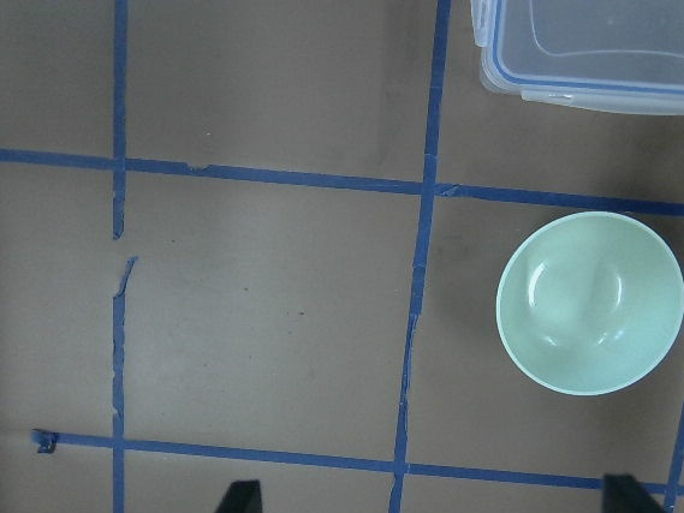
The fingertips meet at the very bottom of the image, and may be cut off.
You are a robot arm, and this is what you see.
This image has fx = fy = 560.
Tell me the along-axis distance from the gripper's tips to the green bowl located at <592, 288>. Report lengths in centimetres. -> 29 cm.
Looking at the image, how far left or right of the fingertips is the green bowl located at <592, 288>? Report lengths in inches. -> 6 in to the right.
